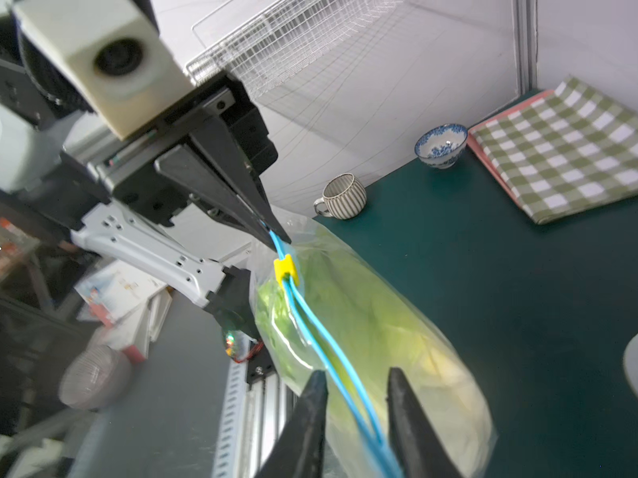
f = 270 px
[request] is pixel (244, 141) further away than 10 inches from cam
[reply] no
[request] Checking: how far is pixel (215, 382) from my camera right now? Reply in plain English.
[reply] Maybe 22 inches.
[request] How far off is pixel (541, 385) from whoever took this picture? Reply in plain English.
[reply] About 11 inches.
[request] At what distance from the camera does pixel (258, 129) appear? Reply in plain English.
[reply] It's 8 inches away.
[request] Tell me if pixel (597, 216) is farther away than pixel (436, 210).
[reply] no
